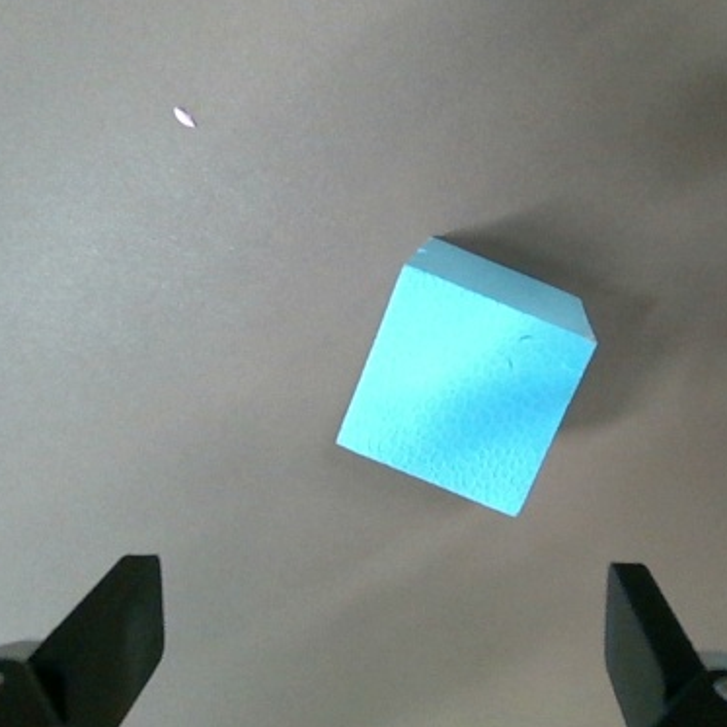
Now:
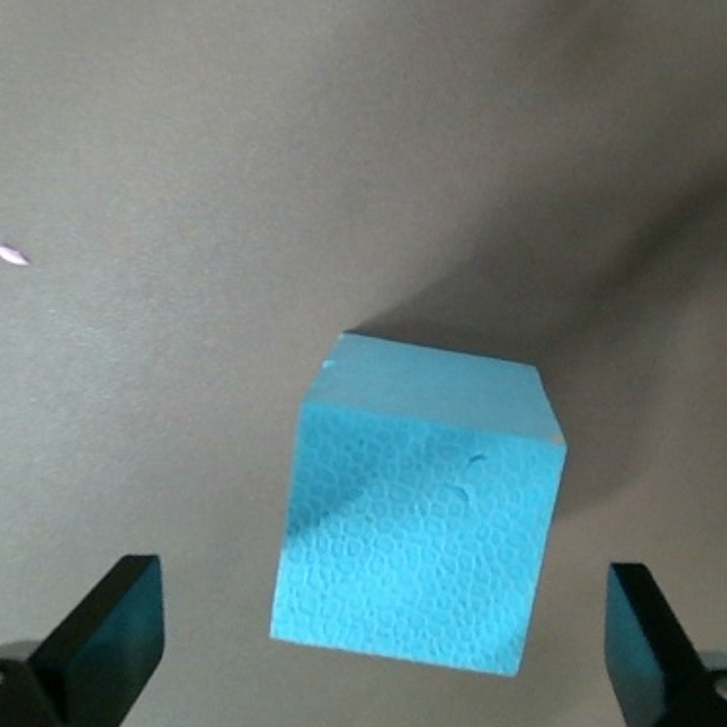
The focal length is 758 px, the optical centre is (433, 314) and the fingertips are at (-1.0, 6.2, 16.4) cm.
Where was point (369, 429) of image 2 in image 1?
[449, 296]
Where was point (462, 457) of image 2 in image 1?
[516, 333]
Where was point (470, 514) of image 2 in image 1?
[511, 379]
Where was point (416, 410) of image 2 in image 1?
[486, 292]
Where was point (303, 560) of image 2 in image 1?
[376, 387]
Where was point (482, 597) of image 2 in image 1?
[504, 447]
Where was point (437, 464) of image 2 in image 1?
[495, 335]
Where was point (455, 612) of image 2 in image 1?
[481, 455]
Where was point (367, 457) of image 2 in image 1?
[443, 317]
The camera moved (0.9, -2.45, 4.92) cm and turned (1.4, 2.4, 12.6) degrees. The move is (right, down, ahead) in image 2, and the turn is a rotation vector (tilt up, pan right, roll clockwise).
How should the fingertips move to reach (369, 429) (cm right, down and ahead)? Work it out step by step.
In image 1: (449, 296)
Lens distortion: small
With the camera's turn undone = (449, 296) rotated by (-1.4, -2.4, -12.6) degrees = (415, 315)
Parallax in y = 315 - 429 = -114 px
Pixels from centre = 315 - 314 = 1 px
Depth = (focal length * move down - pixels from centre * move ahead) / parallax = (758 * (-2.45) - 1 * 4.92) / (-114) = (-1857.1 - 4.92) / (-114) = -1862.02 / (-114) = 16.3 cm
Right of the camera = (x - centre x) * depth / focal length = (369 - 433) * 16.3 / 758 = -1.4 cm
Down from the camera = (y - centre y) * depth / focal length = (429 - 314) * 16.3 / 758 = 2.5 cm
Offset = (right, down, depth) - fingertips = (-1.4, 2.5, 16.3) - (-1.0, 6.2, 16.4) = (-0.4, -3.7, -0.1) cm
Is that point where the fingertips would close? no
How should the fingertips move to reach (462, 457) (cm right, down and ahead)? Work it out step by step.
In image 1: (516, 333)
Lens distortion: small
With the camera's turn undone = (516, 333) rotated by (-1.4, -2.4, -12.6) degrees = (488, 336)
Parallax in y = 336 - 457 = -121 px
Pixels from centre = 336 - 314 = 22 px
Depth = (focal length * move down - pixels from centre * move ahead) / parallax = (758 * (-2.45) - 22 * 4.92) / (-121) = (-1857.1 - 108.24) / (-121) = -1965.34 / (-121) = 16.2 cm
Right of the camera = (x - centre x) * depth / focal length = (462 - 433) * 16.2 / 758 = 0.6 cm
Down from the camera = (y - centre y) * depth / focal length = (457 - 314) * 16.2 / 758 = 3.1 cm
Offset = (right, down, depth) - fingertips = (0.6, 3.1, 16.2) - (-1.0, 6.2, 16.4) = (1.6, -3.1, -0.2) cm
Is that point where the fingertips would close? no
